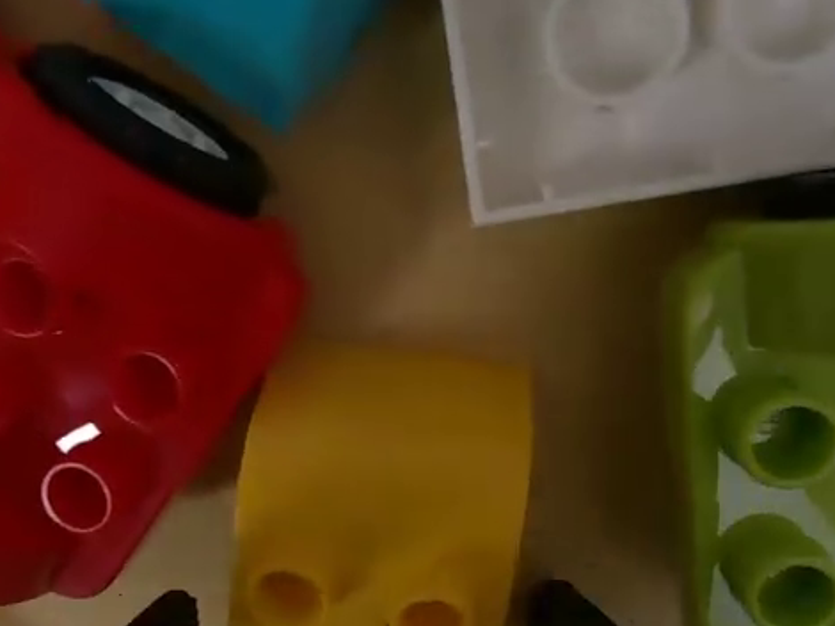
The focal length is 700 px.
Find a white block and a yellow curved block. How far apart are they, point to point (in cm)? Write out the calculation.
White block: pixel (667, 64), depth ≈ 5.8 cm
Yellow curved block: pixel (382, 475), depth ≈ 7.5 cm
Difference across the image ≈ 4.4 cm
Depth difference = 7.5 - 5.8 = 1.7 cm
Straight-line distance = √(difference across the image² + depth difference²) = √(4.4² + 1.7²) = 4.7 cm
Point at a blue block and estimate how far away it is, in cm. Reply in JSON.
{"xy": [260, 13], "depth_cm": 6.1}
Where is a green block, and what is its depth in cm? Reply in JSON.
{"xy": [827, 456], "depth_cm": 6.4}
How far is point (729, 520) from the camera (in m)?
0.071
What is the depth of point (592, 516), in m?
0.091
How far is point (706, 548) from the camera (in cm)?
7.1
